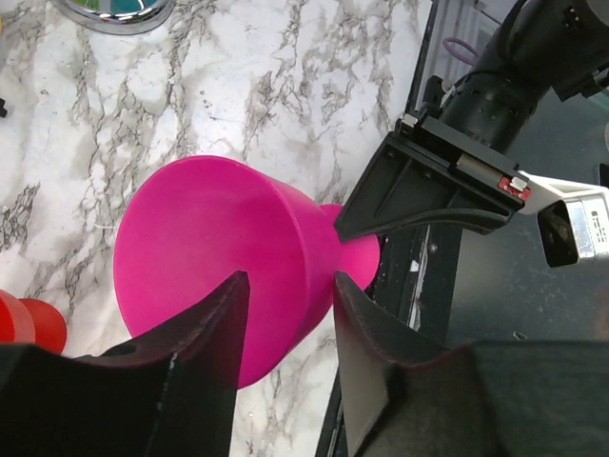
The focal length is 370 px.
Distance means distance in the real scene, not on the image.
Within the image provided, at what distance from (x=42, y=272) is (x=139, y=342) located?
1.183 feet

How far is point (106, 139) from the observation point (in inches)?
16.13

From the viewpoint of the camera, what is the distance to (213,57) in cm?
47.6

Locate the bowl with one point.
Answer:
[209, 238]

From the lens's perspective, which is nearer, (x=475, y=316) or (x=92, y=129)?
(x=92, y=129)

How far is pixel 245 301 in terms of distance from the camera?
0.440 feet

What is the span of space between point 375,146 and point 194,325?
0.488 m

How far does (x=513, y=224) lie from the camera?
1.988ft

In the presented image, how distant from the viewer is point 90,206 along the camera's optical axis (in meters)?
0.391

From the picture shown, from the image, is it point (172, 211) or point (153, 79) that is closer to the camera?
point (172, 211)

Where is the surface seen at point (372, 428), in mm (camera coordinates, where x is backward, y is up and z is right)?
(-62, -33, 11)

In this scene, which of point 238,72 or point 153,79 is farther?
point 238,72

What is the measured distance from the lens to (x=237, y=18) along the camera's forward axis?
50.2 centimetres

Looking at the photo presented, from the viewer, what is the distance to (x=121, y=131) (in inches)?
16.42

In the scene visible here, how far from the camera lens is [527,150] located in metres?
0.652

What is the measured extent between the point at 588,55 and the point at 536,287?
473mm

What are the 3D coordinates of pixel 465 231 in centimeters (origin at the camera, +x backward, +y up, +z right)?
(-56.6, 0.2, 24.1)

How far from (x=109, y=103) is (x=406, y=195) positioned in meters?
0.354
